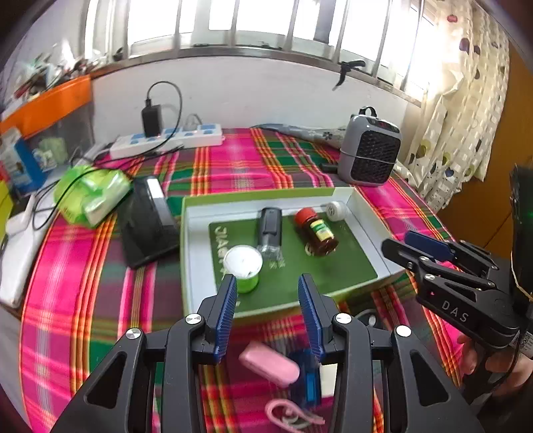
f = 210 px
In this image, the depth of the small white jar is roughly 26 cm.
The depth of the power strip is 38 cm.
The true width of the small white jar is 3 cm.
